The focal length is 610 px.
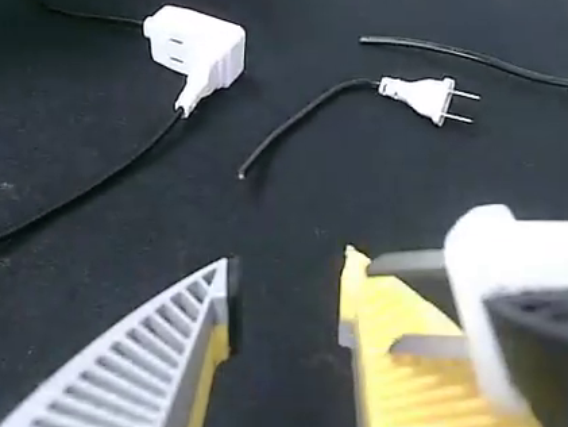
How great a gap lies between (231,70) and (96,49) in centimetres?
7.6

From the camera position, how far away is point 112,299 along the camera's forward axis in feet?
0.719

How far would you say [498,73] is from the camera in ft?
1.191

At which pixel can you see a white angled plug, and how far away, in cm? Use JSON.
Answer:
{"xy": [196, 43], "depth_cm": 30.1}

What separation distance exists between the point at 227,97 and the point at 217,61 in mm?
20

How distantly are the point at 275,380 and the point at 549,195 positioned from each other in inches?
6.57

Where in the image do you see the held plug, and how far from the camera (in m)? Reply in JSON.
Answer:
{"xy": [526, 254], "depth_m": 0.073}

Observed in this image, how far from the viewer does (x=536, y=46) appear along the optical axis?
0.392 metres

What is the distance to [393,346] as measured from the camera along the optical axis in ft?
0.326

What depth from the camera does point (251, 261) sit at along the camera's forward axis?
24.0 cm

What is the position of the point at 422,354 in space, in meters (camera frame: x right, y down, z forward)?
(0.022, 0.022, 0.100)

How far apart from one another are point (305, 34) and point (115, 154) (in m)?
0.153

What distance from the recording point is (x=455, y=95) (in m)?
0.340

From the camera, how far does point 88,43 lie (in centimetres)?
32.3

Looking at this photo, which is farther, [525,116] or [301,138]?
[525,116]

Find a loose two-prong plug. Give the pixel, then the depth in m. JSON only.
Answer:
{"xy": [425, 96], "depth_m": 0.318}

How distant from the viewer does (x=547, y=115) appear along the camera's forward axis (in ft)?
1.115

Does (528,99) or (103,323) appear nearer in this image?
(103,323)

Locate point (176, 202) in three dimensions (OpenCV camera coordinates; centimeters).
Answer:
(-4.5, -0.5, 25.5)

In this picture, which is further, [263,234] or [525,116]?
[525,116]
